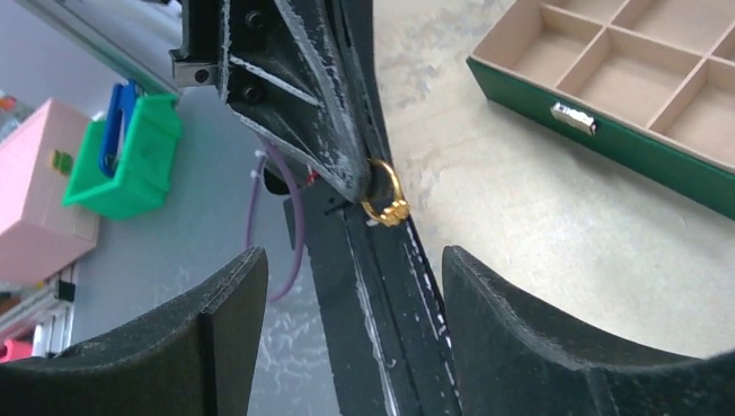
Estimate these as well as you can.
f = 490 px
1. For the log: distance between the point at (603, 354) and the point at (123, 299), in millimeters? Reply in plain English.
Around 668 millimeters, point to point.
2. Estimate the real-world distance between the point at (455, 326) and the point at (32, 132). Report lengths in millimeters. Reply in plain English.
It's about 814 millimeters.
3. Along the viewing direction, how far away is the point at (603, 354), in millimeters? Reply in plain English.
Looks like 67 millimeters.
